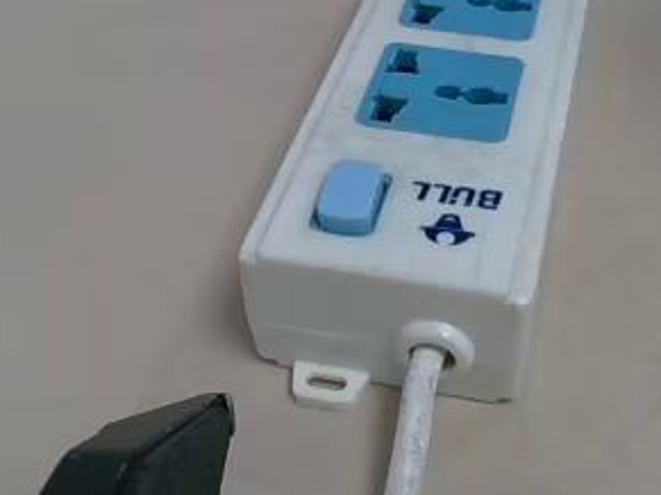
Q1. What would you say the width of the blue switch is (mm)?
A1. 12 millimetres.

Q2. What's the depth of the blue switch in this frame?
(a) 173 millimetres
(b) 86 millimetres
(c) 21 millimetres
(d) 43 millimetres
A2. a

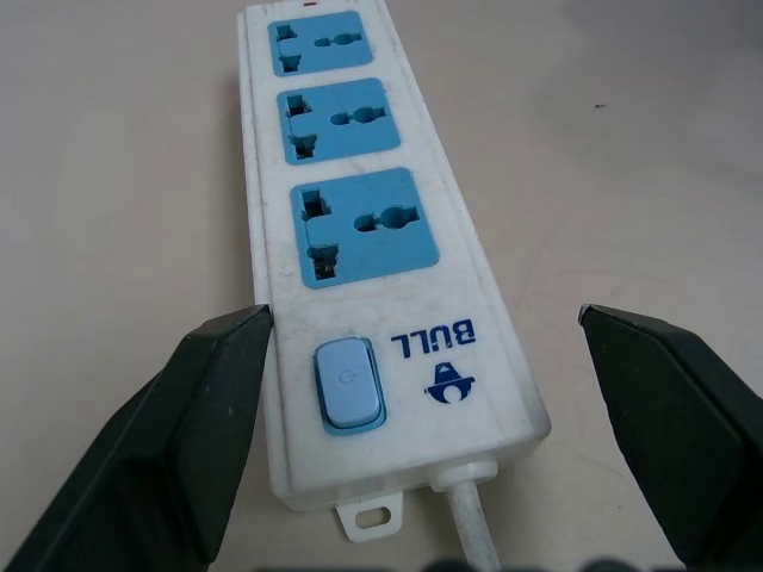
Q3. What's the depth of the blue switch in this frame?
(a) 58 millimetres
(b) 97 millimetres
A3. b

